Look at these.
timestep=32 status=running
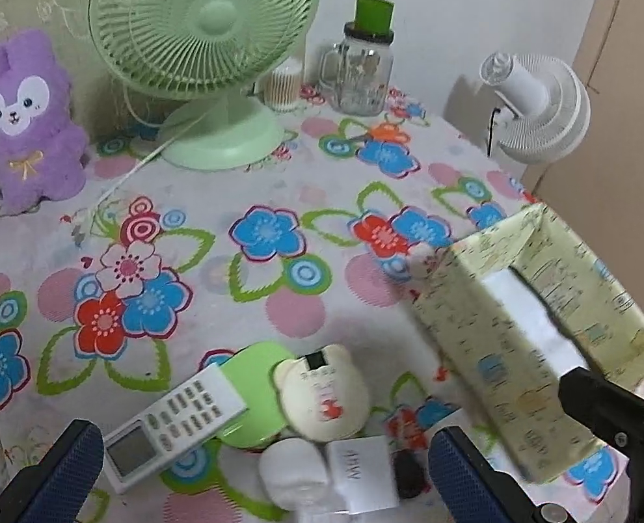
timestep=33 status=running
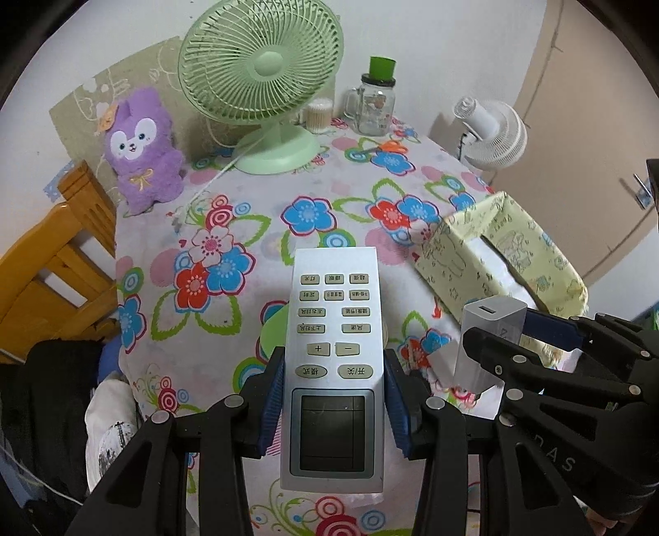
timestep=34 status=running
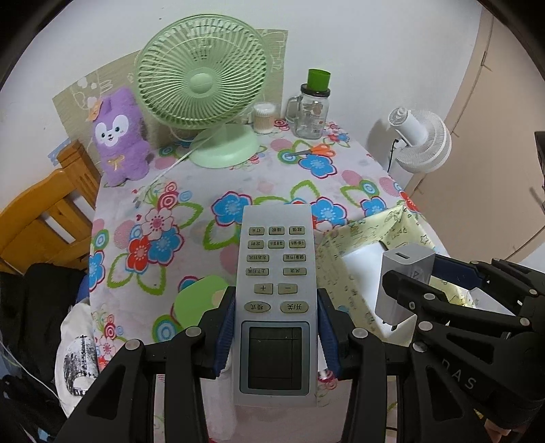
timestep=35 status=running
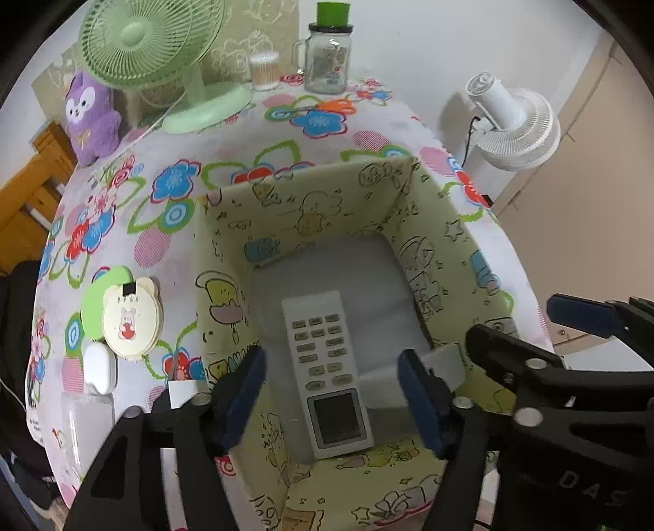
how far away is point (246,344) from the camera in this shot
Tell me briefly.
The scene depth at point (246,344) is 0.142 m.
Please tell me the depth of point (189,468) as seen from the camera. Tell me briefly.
The scene depth at point (189,468) is 0.044 m.
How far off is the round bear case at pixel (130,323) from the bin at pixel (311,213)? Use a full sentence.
The bin at pixel (311,213) and the round bear case at pixel (130,323) sit about 0.198 m from each other.
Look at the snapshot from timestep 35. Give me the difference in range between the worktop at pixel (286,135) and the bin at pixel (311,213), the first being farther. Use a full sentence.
The extra depth of the worktop at pixel (286,135) over the bin at pixel (311,213) is 0.129 m.
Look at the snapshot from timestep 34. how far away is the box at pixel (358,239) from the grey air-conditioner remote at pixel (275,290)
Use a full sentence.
Taking depth into account, the grey air-conditioner remote at pixel (275,290) and the box at pixel (358,239) are 0.206 m apart.
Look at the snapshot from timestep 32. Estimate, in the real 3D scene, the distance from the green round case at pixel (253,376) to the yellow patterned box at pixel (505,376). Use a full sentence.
The green round case at pixel (253,376) and the yellow patterned box at pixel (505,376) are 0.204 m apart.
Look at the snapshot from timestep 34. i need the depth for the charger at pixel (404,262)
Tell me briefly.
The charger at pixel (404,262) sits 0.127 m from the camera.
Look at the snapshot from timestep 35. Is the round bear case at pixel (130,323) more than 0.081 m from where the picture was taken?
yes
